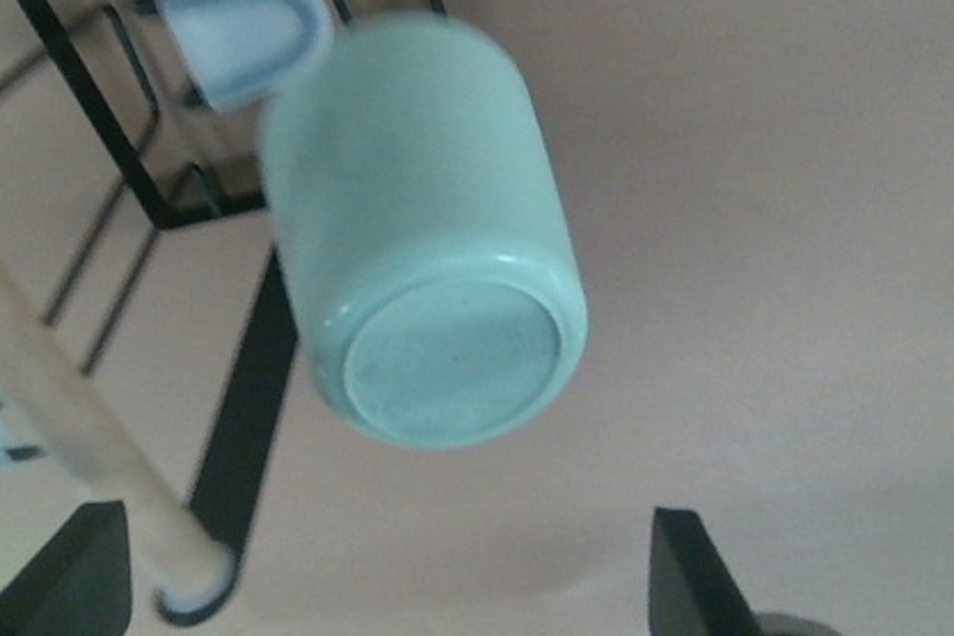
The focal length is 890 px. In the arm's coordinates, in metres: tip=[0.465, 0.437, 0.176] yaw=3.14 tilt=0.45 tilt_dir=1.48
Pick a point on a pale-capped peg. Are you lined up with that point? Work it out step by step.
Pale-capped peg: pixel (241, 30)
Where the gripper would land: (413, 369)
Error right in the image ≈ -0.024 m
Error up in the image ≈ 0.086 m
Image right, in the arm's axes = (cos(yaw), sin(yaw)) = (cos(3.14), sin(3.14)) = (-1.000, 0.002)
Image up, in the arm's axes = (-sin(yaw), cos(yaw)) = (-0.002, -1.000)
Move = error right · image right + error up · image up = -0.024 · (-1.000, 0.002) + 0.086 · (-0.002, -1.000) = (0.024, -0.086) m
New position = tip + move = (0.465, 0.437) + (0.024, -0.086) = (0.489, 0.351) m
Distance to move = √(0.024² + (-0.086)²) = 0.089 m
Lined up (within 0.02 m)? 0.089 ≥ 0.02, so no
